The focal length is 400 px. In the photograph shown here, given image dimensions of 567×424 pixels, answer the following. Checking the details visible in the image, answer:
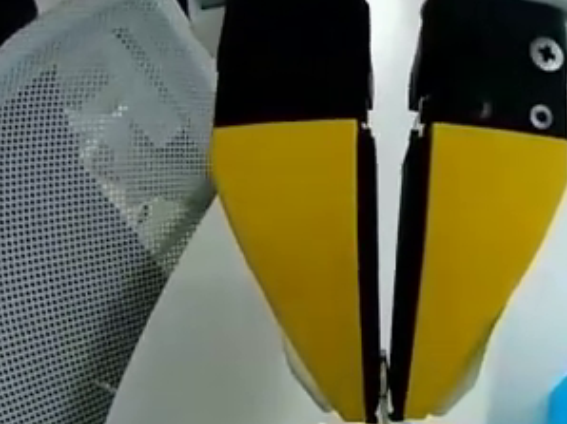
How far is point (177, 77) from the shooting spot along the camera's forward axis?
0.875ft

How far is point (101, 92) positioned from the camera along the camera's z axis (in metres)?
0.234

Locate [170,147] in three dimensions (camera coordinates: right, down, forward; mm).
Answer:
(-79, -44, 269)

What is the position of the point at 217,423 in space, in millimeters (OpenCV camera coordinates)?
(-36, 95, 168)

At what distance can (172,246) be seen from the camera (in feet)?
0.876

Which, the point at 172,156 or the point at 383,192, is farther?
the point at 172,156

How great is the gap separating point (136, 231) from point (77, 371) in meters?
0.095

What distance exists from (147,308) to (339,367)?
221 millimetres

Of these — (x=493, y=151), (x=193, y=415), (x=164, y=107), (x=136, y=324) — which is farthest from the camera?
(x=164, y=107)

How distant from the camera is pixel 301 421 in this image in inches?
6.35

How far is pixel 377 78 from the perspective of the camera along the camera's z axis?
1.100 ft

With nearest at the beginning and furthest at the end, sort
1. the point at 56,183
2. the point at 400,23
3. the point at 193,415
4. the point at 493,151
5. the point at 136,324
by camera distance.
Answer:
the point at 493,151 → the point at 193,415 → the point at 56,183 → the point at 136,324 → the point at 400,23

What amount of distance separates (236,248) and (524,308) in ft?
0.532

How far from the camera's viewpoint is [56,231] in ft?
0.692

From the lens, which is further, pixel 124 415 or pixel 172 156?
pixel 172 156

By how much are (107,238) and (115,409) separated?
10.0 cm

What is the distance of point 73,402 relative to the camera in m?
0.197

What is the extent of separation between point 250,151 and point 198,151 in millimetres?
238

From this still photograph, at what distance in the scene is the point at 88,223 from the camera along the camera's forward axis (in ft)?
0.745

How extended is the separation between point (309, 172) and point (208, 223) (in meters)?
0.207

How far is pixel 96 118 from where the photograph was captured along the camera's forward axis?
232 millimetres

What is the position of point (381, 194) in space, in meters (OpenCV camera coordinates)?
(0.059, -0.011, 0.240)

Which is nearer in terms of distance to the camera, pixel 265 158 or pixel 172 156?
pixel 265 158
